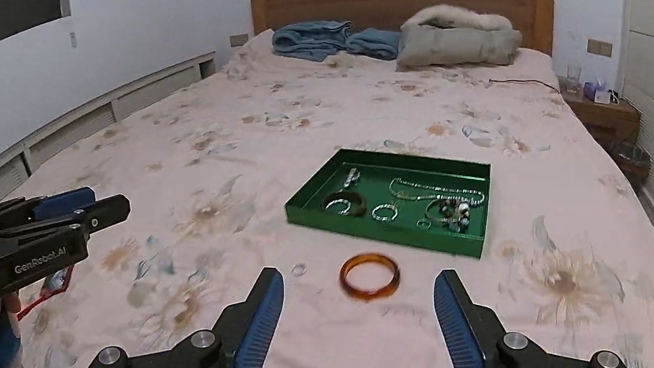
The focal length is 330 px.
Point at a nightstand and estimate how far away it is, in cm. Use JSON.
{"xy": [602, 111], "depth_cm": 128.4}
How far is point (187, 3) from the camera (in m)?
1.891
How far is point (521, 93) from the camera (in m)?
1.109
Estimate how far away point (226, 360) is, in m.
0.072
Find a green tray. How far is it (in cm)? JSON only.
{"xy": [378, 232], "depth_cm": 46.5}
